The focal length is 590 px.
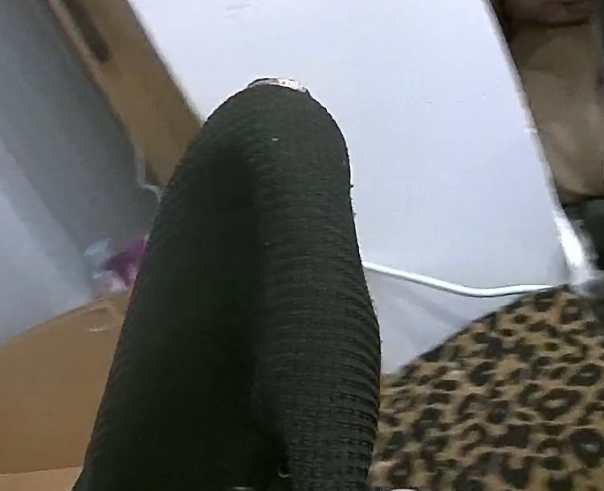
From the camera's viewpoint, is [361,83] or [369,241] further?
[369,241]

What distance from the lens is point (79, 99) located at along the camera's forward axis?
0.855m

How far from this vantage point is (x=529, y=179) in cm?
45.6

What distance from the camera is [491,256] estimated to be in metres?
0.491

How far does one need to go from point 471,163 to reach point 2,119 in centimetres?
58.3

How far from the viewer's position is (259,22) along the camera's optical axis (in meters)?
0.426

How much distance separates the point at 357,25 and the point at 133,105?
49.9 cm

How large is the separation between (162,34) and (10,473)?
2.495ft

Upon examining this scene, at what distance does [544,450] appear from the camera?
34.5 cm

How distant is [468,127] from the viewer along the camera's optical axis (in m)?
0.444

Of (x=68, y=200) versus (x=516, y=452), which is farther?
(x=68, y=200)

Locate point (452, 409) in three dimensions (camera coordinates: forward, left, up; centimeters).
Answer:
(41.3, -10.9, -11.7)

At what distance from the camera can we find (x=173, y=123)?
837 millimetres

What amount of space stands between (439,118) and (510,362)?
0.634 feet

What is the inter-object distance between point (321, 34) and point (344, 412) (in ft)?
1.227

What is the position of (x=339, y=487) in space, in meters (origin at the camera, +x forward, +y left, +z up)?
(0.094, -0.006, -0.040)

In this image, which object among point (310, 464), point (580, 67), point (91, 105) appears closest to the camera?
point (310, 464)

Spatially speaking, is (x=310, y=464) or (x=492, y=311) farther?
(x=492, y=311)

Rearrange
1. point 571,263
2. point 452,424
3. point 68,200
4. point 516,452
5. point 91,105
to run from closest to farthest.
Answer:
point 516,452, point 452,424, point 571,263, point 68,200, point 91,105

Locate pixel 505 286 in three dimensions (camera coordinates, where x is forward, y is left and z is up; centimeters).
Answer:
(49.9, -17.7, -3.3)

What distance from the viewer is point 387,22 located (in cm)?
41.4

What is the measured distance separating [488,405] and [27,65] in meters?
0.743

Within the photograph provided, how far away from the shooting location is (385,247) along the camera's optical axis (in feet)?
1.650
